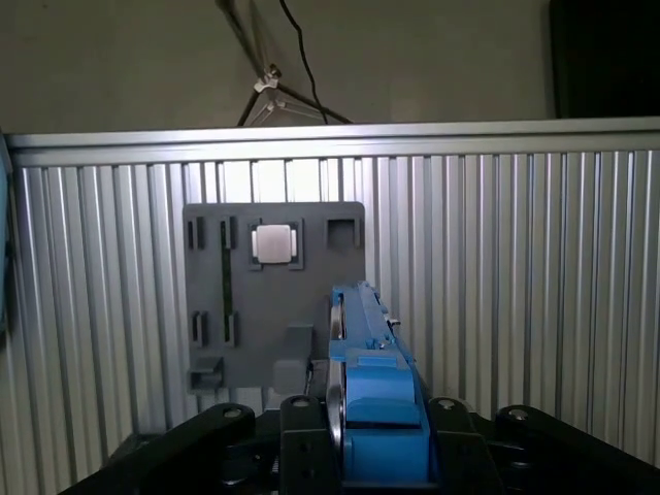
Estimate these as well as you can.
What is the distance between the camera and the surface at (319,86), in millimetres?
I'd estimate 1225 millimetres.
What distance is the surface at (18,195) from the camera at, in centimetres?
Roughly 46.1 centimetres from the viewpoint.
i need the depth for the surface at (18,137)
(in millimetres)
About 452 millimetres from the camera.
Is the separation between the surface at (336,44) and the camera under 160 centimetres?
yes
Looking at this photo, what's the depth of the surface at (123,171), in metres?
That's 0.461 metres.
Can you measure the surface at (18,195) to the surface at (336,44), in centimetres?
Roughly 101.5 centimetres.
